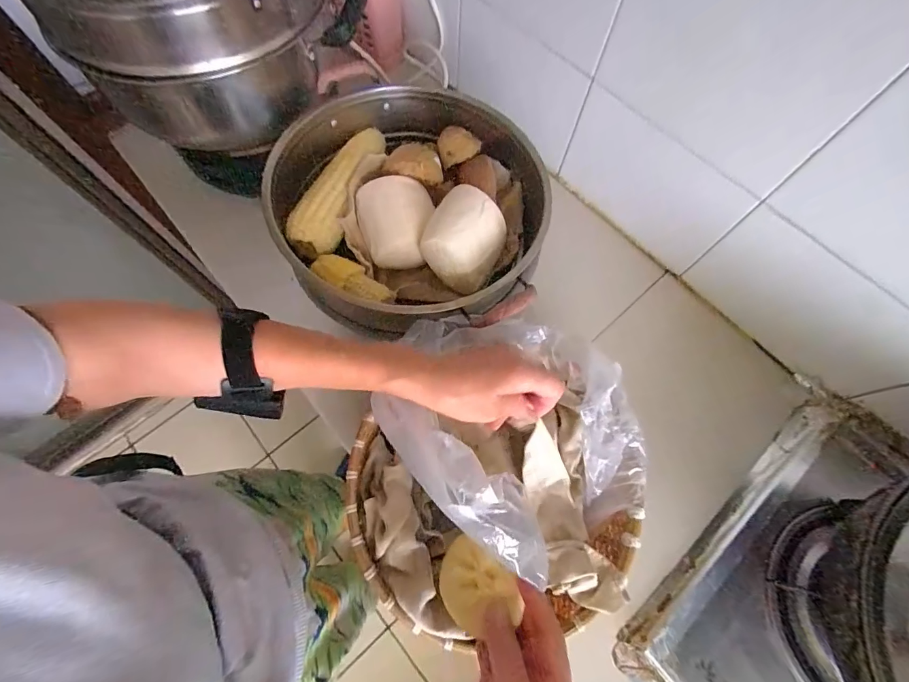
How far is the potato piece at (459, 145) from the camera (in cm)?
52.2
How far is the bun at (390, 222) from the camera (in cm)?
47.0
